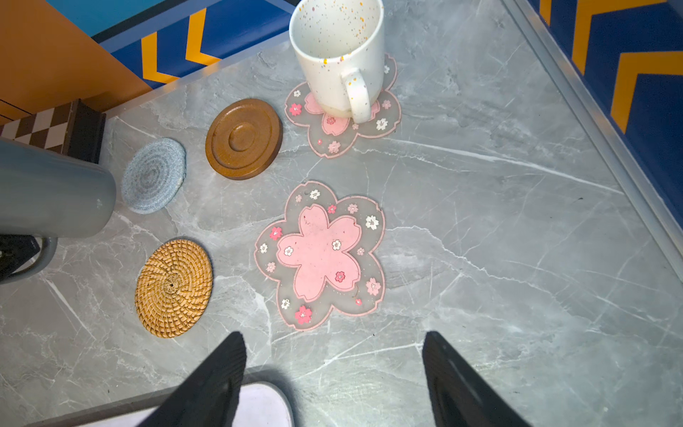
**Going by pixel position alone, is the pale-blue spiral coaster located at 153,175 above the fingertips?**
Yes.

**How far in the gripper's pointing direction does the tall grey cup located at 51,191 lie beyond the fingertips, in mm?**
About 135 mm, forward only.

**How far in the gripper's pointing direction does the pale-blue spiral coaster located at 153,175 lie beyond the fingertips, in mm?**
About 260 mm, forward only.

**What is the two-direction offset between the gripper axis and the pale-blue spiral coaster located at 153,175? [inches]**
It's 10.3 in to the left and 1.0 in down.

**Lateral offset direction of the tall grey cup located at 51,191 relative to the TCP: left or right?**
Left, judging by the image.

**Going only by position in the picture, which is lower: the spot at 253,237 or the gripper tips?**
The gripper tips are lower in the picture.

